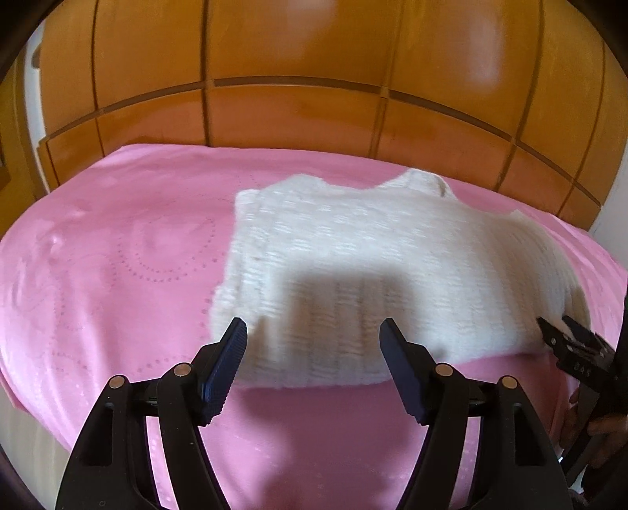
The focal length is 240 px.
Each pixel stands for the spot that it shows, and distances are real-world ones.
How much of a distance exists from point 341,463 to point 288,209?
0.218 meters

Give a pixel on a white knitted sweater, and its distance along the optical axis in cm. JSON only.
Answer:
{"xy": [393, 275], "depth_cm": 17.6}

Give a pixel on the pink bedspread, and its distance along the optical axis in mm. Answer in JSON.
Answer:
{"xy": [118, 275], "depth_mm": 191}

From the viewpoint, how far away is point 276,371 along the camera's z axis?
13.6cm

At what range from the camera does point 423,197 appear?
0.872ft

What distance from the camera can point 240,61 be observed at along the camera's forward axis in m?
0.368

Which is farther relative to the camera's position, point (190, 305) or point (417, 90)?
point (417, 90)

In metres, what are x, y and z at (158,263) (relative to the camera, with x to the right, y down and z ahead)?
(-0.158, 0.005, 0.210)

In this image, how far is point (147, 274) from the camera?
0.199 meters

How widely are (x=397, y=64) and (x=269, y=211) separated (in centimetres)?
43.9

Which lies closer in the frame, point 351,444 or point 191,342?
point 351,444

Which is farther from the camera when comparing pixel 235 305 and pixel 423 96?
pixel 423 96

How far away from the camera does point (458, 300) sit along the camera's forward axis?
0.526ft

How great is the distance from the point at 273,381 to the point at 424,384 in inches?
3.96

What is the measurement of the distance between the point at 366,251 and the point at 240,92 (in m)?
0.473

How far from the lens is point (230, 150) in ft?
1.543

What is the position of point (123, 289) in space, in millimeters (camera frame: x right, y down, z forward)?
(-187, 31, 181)

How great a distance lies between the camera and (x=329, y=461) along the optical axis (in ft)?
0.374

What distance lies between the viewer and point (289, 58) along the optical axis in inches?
14.52
